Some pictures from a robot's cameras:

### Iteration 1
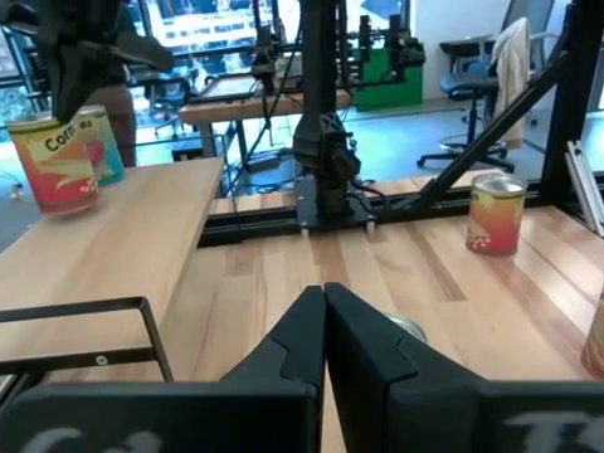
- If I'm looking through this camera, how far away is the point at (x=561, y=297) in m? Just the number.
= 0.489
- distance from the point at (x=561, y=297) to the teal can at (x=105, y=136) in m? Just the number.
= 0.591
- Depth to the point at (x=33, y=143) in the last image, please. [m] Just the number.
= 0.391
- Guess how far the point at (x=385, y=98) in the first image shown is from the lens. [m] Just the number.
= 4.802

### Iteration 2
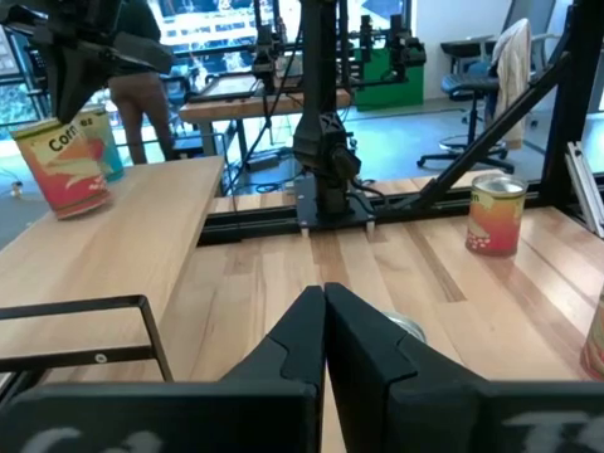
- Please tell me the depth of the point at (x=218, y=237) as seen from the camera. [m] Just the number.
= 0.674
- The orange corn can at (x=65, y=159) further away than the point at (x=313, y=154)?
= no
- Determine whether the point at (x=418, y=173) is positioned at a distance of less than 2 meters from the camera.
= no
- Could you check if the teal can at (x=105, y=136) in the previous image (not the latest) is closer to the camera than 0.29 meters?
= no
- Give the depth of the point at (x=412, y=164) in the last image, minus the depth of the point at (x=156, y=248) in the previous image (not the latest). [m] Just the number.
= 2.787
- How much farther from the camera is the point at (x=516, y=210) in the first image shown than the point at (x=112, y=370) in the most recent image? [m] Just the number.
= 0.108
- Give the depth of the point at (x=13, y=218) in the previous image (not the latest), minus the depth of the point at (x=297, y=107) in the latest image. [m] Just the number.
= 1.079
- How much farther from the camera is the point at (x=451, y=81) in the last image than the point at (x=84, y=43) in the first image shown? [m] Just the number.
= 2.669
